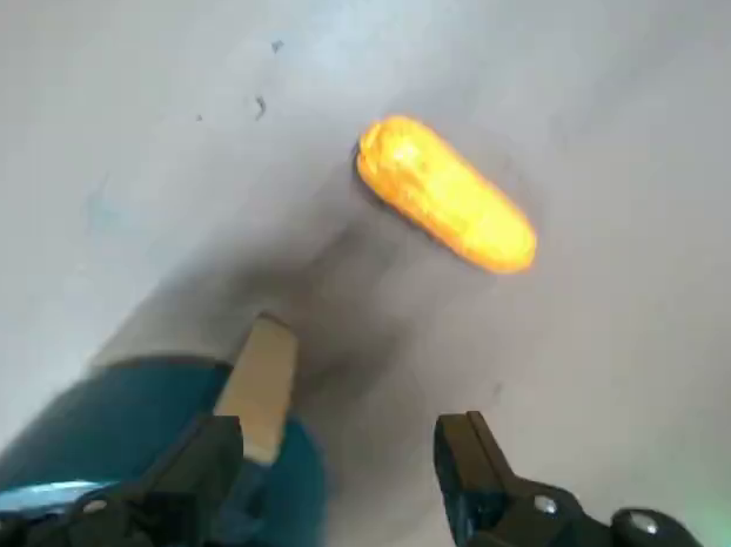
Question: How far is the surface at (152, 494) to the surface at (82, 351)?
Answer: approx 265mm

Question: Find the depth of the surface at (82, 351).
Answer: That's 313mm.

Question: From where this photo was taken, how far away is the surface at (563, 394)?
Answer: Looks like 358mm.

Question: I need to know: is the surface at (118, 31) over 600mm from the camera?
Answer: No.

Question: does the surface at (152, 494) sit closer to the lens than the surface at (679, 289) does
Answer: Yes.

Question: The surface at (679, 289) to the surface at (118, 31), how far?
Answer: I get 408mm.

